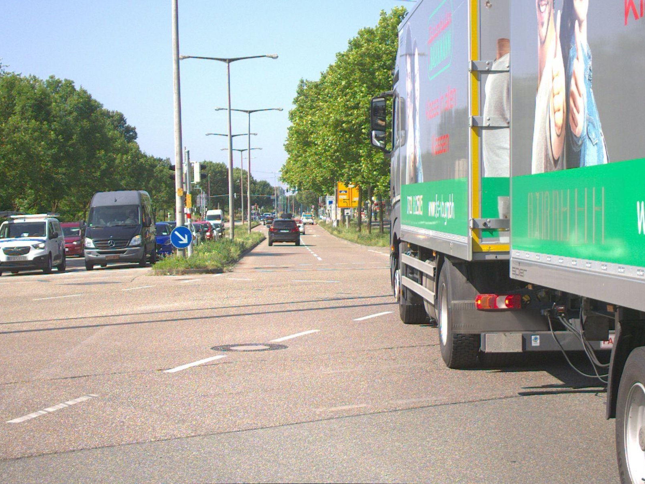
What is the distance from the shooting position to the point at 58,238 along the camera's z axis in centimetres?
4287

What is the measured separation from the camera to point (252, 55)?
7249 centimetres

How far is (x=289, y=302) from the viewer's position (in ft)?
73.3

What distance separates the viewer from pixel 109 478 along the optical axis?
8.14m

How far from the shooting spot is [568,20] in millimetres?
7531

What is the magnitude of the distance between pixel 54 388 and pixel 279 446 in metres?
3.83

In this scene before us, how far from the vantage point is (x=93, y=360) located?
14488 millimetres

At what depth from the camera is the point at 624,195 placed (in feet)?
21.5

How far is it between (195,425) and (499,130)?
3.16 m

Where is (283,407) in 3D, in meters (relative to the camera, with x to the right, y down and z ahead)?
(-0.31, 1.30, 10.95)

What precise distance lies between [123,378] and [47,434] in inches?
122

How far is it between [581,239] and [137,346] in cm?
927

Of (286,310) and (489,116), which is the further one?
(286,310)

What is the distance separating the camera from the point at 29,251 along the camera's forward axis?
42560 millimetres

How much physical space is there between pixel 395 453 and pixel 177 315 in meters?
11.7

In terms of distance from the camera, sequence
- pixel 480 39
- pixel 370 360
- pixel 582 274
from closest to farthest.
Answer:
pixel 582 274 → pixel 480 39 → pixel 370 360

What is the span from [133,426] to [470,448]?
8.54 ft

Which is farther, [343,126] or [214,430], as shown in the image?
[343,126]

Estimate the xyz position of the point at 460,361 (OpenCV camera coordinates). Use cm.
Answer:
(125, 108, 1254)

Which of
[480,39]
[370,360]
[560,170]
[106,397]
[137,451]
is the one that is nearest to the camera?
[560,170]

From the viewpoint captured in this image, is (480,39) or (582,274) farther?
(480,39)

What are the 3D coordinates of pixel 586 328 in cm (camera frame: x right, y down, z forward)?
(205, 67, 1079)

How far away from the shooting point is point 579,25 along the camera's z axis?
7.47 meters
